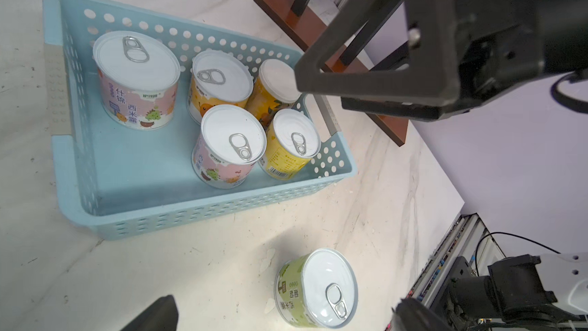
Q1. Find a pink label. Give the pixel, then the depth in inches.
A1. (x=137, y=106), 9.4 inches

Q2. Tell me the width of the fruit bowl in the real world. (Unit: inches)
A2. I can't see the fruit bowl here.

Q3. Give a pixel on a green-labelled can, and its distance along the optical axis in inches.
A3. (x=317, y=289), 9.3 inches

